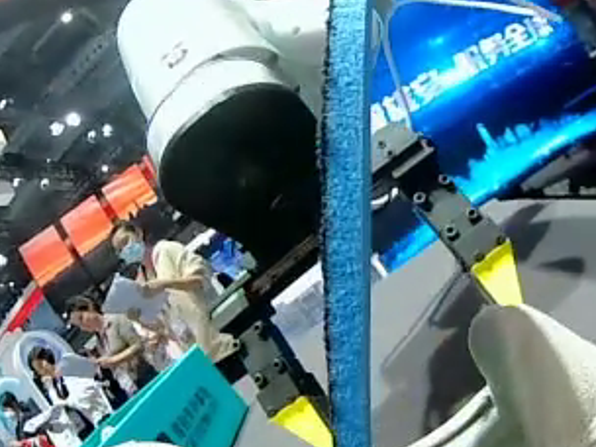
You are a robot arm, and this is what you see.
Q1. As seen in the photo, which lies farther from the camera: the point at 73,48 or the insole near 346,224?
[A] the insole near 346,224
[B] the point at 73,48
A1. B

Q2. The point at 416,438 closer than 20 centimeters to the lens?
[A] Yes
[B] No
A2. B

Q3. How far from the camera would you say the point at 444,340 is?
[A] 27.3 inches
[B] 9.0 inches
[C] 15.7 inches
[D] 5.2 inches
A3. C

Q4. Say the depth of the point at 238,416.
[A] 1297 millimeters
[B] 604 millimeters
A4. B

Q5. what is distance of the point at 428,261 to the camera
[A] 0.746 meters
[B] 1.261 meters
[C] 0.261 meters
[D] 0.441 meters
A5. A

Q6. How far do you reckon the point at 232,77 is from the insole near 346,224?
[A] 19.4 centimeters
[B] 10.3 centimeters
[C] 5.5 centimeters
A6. B

